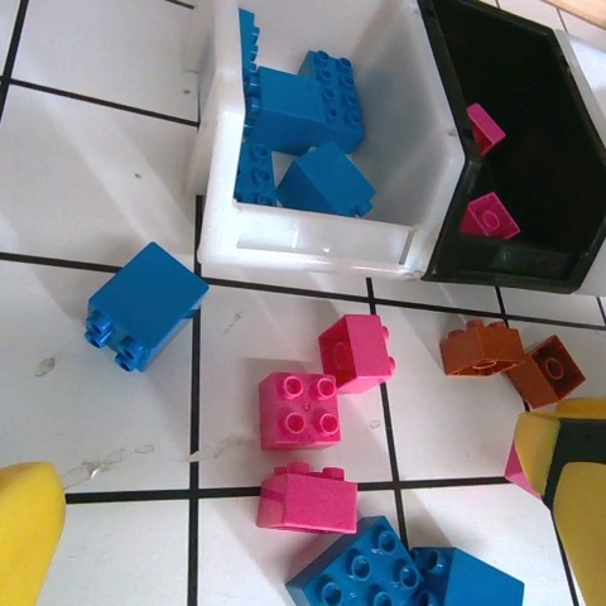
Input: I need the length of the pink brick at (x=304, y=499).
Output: 0.041 meters
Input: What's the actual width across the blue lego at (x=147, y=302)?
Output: 0.046 meters
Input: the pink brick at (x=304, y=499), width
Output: 0.022 meters
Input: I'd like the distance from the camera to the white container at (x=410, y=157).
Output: 0.266 meters
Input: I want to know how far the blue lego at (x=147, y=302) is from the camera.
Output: 0.200 meters
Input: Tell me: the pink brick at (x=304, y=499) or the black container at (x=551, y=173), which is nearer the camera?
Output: the pink brick
